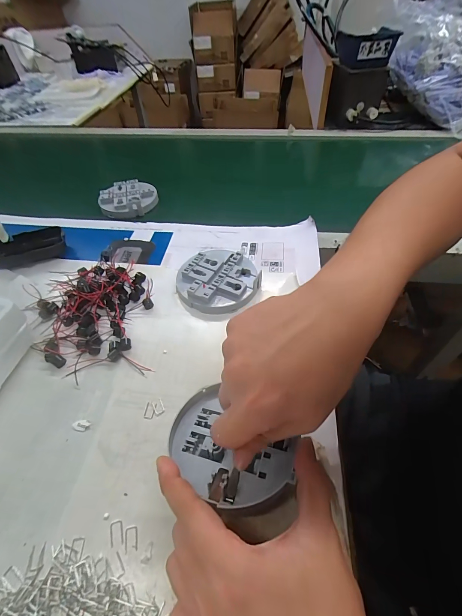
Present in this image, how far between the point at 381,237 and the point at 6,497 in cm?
36.4

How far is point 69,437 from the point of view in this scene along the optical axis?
0.270 metres

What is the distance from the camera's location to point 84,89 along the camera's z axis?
39.11 inches

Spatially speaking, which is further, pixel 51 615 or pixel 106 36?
pixel 106 36

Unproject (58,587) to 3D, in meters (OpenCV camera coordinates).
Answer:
(-0.118, 0.191, 0.203)

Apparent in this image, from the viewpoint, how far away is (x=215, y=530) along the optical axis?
0.573 ft

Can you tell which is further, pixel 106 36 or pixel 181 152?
pixel 106 36

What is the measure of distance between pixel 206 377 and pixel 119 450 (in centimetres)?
10.1

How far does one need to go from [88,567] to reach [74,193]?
3.387 feet

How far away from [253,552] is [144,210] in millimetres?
506

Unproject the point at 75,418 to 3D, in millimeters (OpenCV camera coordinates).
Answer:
(-147, 104, 281)

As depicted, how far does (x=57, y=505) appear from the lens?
0.237 metres

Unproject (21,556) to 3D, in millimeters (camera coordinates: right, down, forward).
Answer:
(-152, 180, 215)

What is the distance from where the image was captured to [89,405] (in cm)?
28.9

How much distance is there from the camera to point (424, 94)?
72.2cm

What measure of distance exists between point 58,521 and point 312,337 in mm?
240

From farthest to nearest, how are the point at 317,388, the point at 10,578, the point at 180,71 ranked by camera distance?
the point at 180,71
the point at 10,578
the point at 317,388

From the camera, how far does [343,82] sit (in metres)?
0.691

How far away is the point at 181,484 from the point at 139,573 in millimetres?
75

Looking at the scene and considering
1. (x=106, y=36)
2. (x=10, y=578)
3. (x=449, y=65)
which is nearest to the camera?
(x=10, y=578)

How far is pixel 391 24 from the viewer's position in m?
0.715

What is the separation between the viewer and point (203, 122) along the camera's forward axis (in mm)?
2111

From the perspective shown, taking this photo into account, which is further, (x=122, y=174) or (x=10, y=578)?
(x=122, y=174)
